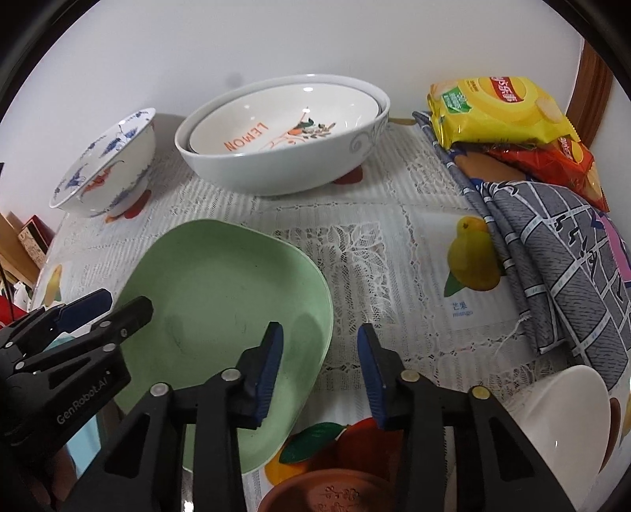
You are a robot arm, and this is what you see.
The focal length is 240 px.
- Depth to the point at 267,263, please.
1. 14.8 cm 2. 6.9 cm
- 1
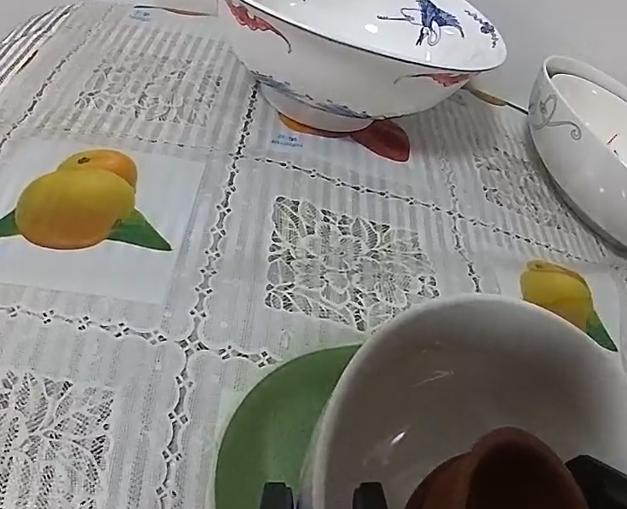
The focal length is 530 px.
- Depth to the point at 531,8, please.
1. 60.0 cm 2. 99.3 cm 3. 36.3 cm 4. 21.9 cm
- 3
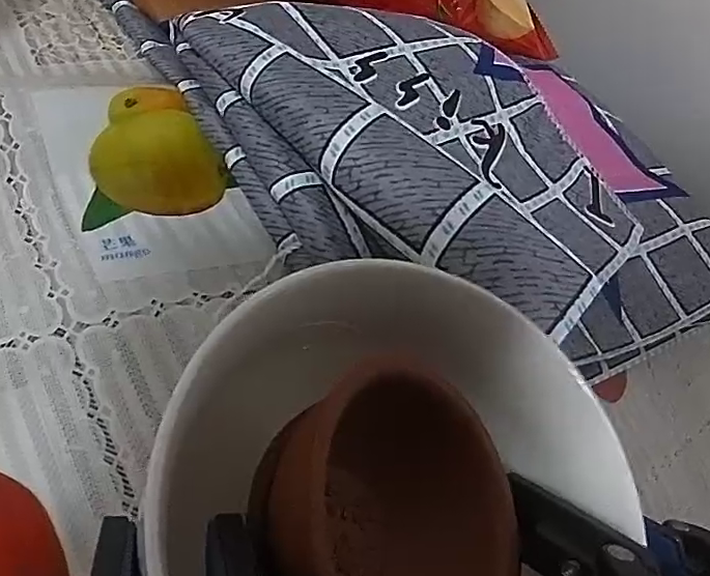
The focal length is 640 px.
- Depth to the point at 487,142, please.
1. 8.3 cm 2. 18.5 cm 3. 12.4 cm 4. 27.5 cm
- 4
